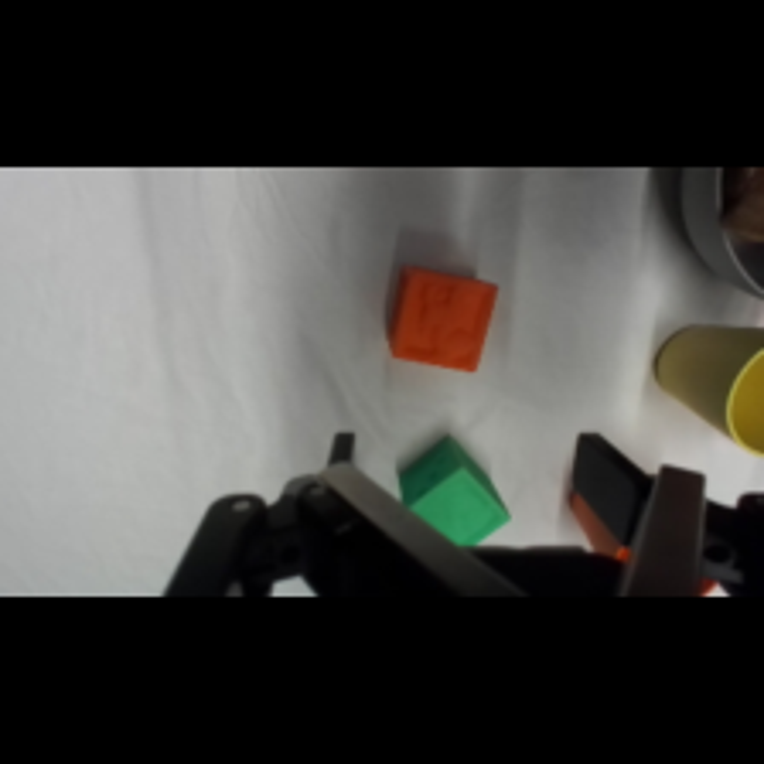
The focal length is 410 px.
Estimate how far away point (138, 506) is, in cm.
33.8
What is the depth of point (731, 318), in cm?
31.6
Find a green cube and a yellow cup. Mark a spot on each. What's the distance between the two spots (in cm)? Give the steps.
Green cube: at (448, 489), depth ≈ 28.8 cm
Yellow cup: at (717, 373), depth ≈ 25.8 cm
Gap across the image ≈ 18.2 cm
Depth gap = 28.8 − 25.8 = 3.0 cm
Total distance = √(gap across the image² + depth gap²) = √(18.2² + 3.0²) = 18.4 cm
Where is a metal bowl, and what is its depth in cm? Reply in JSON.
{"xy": [697, 185], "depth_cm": 24.9}
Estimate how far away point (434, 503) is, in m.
0.291
